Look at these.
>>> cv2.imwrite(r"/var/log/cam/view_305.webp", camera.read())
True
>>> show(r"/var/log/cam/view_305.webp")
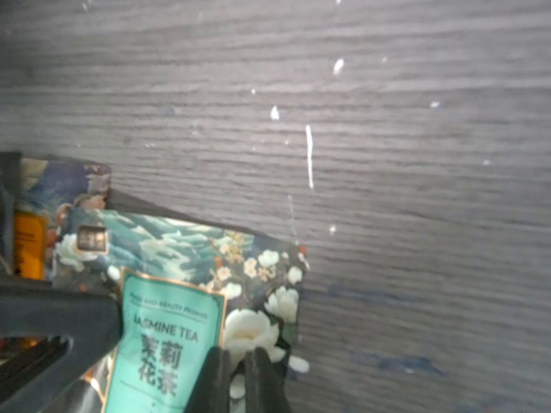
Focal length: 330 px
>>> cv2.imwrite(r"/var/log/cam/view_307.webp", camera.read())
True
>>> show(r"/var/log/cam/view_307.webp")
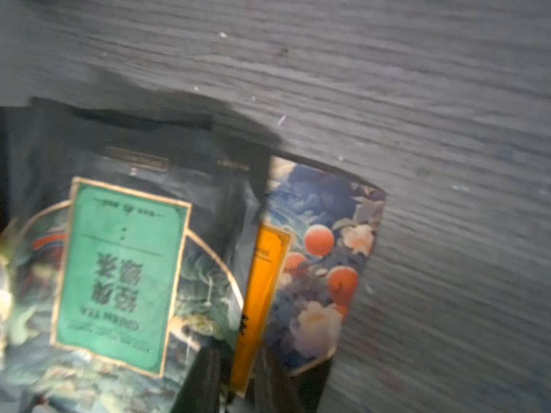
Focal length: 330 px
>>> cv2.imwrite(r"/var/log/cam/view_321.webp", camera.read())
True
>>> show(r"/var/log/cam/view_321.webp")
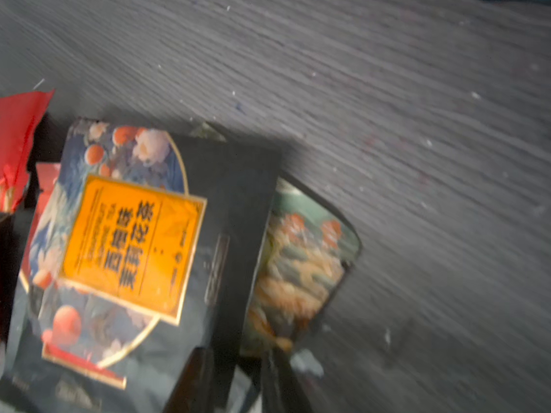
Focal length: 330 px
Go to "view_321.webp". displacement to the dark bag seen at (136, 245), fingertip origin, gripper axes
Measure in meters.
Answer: 0.036 m to the left, 0.022 m up and 0.022 m forward, relative to the hand.
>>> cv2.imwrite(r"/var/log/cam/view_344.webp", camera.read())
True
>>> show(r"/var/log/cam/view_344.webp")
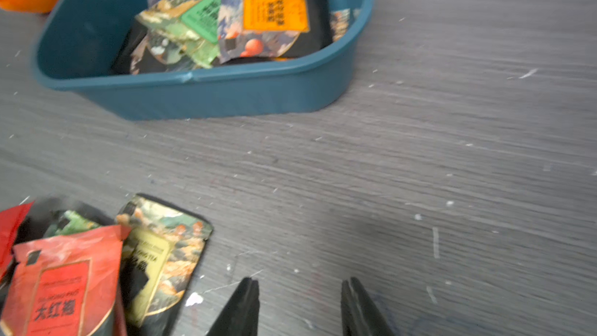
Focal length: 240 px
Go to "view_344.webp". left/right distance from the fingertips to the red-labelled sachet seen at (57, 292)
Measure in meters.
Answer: Looks like 0.148 m to the left.
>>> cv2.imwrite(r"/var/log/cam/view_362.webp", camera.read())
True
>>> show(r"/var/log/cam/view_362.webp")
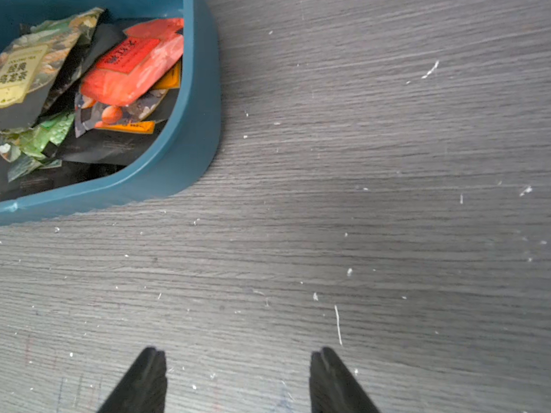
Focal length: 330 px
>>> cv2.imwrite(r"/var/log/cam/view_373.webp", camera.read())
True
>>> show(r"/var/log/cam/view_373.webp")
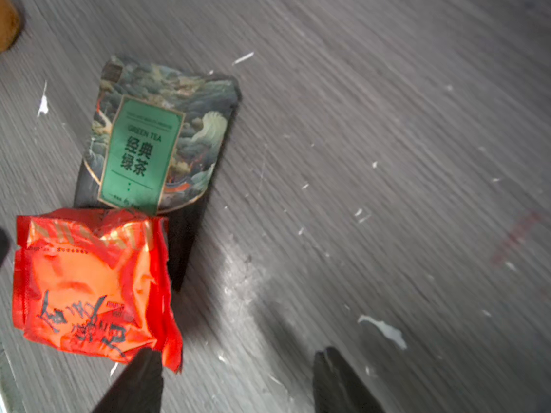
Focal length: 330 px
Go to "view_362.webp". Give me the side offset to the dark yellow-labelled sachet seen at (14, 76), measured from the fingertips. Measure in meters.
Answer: 0.151 m to the left or so.
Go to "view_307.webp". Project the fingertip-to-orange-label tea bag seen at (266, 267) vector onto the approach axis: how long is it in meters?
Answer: The orange-label tea bag seen at (266, 267) is 0.007 m ahead.
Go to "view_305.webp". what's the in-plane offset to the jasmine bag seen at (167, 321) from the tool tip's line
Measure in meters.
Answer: It needs 0.024 m to the left and 0.009 m up.
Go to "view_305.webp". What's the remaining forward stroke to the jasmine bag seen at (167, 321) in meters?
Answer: 0.006 m from the fingertips.
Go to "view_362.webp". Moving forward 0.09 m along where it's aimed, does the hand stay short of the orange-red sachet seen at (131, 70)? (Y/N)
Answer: Y
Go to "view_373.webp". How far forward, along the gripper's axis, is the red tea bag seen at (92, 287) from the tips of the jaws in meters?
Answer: Looks like 0.036 m.
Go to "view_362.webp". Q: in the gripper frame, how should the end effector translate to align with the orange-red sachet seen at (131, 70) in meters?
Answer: That's 0.070 m to the left and 0.053 m up.
